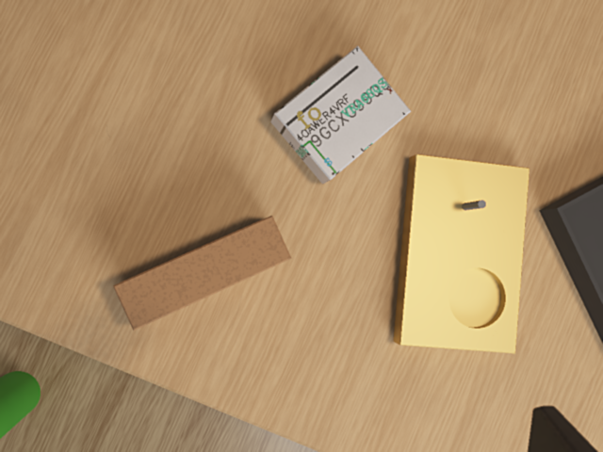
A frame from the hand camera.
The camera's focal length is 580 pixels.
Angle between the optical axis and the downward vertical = 9°
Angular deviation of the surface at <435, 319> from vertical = 90°
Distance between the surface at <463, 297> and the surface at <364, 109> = 5.1 inches
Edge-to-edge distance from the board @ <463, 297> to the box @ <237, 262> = 2.8 inches
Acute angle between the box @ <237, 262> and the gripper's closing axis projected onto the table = 24°
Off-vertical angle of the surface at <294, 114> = 90°
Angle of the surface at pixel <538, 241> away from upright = 90°
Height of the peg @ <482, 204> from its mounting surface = 0.9 inches
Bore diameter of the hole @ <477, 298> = 1.4 inches
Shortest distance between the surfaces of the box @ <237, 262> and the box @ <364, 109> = 1.5 inches
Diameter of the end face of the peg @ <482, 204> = 0.2 inches
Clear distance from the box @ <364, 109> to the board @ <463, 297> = 0.9 inches
